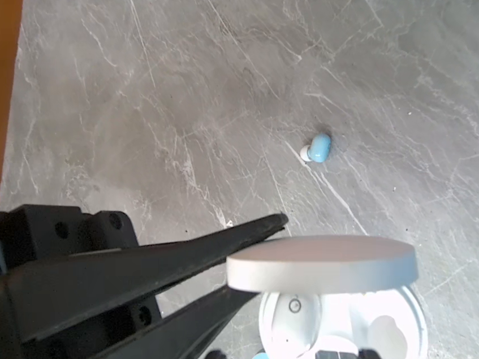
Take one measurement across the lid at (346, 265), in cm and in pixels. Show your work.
Real size ≈ 5.4 cm
Opposite edges: (226, 265), (417, 265)
Apparent size = 417 - 226 = 191 px
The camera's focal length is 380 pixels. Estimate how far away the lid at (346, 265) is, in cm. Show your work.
Distance = focal length × real size / apparent size = 380 × 5.4 / 191 = 10.7 cm
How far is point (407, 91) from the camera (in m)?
0.28
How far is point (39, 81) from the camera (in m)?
0.49
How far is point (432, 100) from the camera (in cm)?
26.7
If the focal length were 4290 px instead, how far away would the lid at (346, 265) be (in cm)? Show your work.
Distance = focal length × real size / apparent size = 4290 × 5.4 / 191 = 121.3 cm
